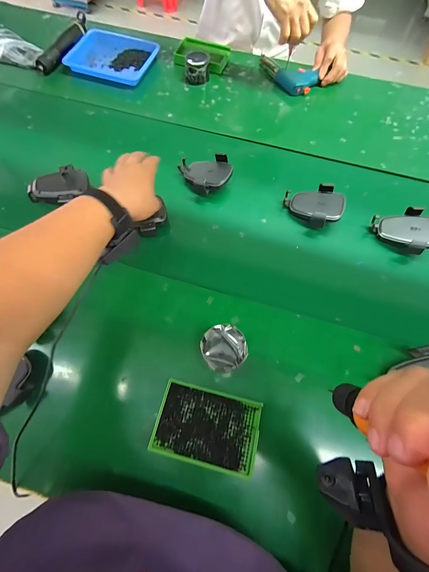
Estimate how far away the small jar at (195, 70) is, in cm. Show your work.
Endpoints: (197, 51), (197, 85)
Physical span ≈ 9.0 cm
Apparent span = 85 − 51 = 34 px
Focal length ≈ 260 px
Distance from the camera = focal length × physical span ÷ apparent span = 260 × 9.0 ÷ 34 = 68.8 cm
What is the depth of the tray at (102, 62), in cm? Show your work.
Endpoints: (72, 48), (150, 67)
Physical span ≈ 22.7 cm
Apparent span = √((150 − 72)² + (67 − 48)²) = 80 px
Distance from the camera = focal length × physical span ÷ apparent span = 260 × 22.7 ÷ 80 = 73.8 cm
